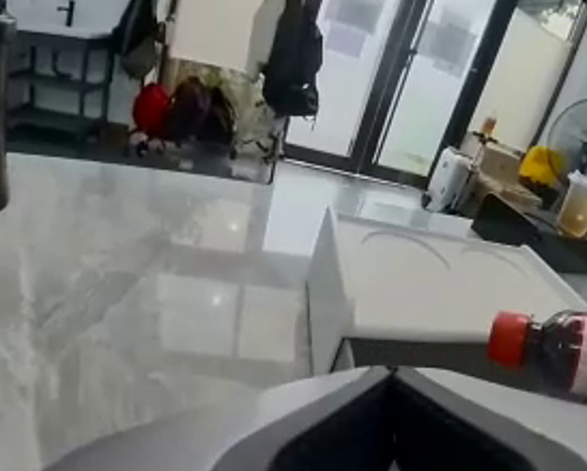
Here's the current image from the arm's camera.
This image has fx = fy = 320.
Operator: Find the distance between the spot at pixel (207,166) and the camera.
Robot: 228.8 cm
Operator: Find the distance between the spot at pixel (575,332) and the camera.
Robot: 11.7 cm
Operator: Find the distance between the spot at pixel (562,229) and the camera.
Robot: 45.2 cm
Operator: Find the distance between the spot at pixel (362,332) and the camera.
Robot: 18.0 cm
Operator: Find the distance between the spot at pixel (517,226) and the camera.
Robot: 42.8 cm
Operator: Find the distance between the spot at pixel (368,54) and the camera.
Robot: 229.8 cm
